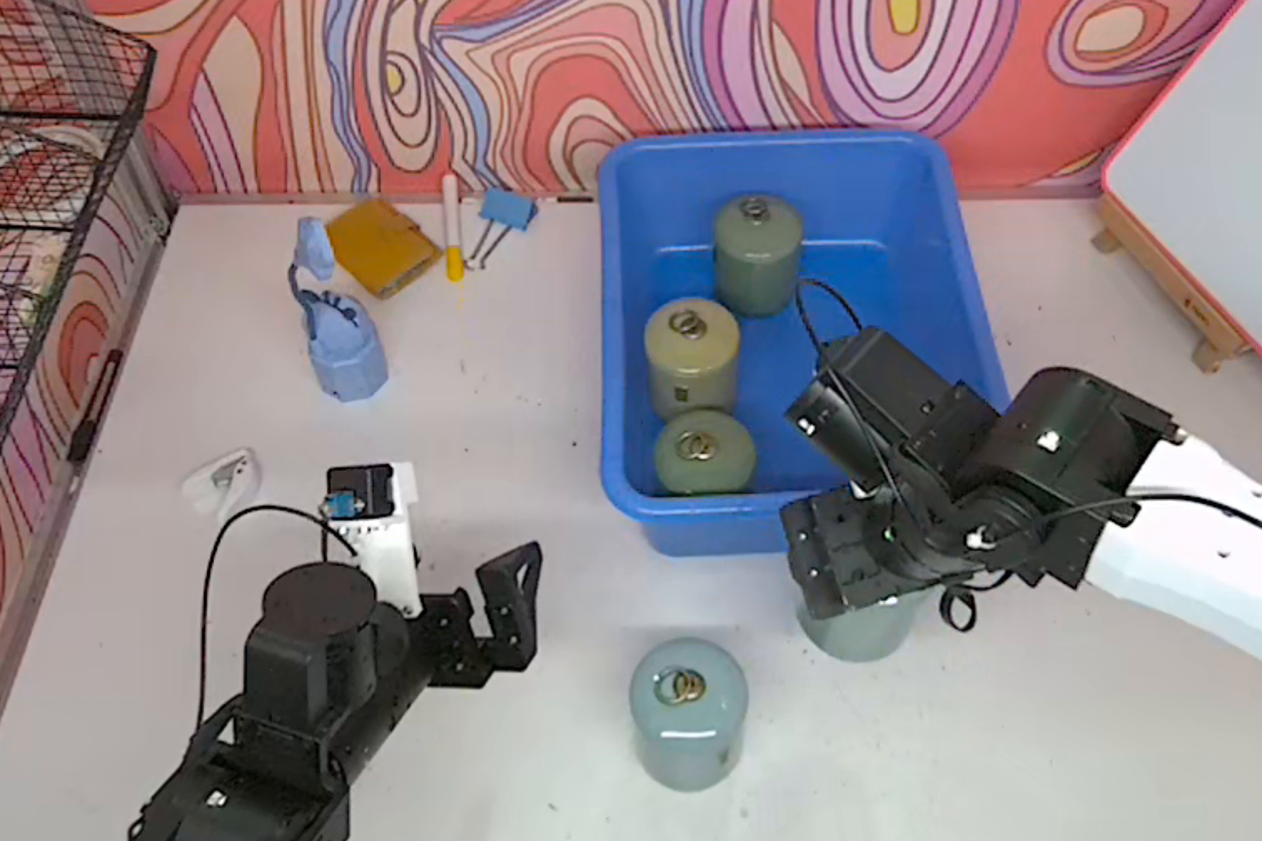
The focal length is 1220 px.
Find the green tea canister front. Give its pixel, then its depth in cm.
(695, 448), 92.5 cm
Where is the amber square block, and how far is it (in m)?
(384, 247), 1.168 m
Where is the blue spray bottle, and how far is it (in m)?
(343, 349), 1.023 m
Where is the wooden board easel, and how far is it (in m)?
(1212, 331), 1.067 m
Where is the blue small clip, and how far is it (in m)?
(504, 211), 1.218 m
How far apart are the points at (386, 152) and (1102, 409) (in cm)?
86.8
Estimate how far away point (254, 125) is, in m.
1.201
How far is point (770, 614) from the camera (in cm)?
93.8
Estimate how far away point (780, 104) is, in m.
1.188
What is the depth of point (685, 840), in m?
0.841
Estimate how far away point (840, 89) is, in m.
1.177
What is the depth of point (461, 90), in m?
1.166
